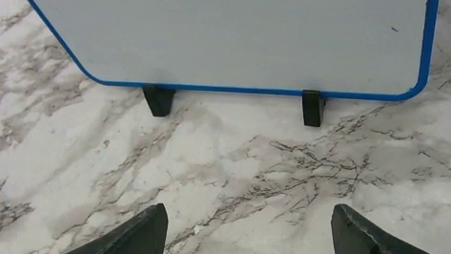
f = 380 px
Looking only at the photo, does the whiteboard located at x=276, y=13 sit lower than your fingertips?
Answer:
No.
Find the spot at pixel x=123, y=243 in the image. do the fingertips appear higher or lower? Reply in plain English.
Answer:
In the image, the fingertips appear higher than the spot at pixel x=123, y=243.
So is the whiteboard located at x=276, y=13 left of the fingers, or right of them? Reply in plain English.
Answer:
Right, that's it.
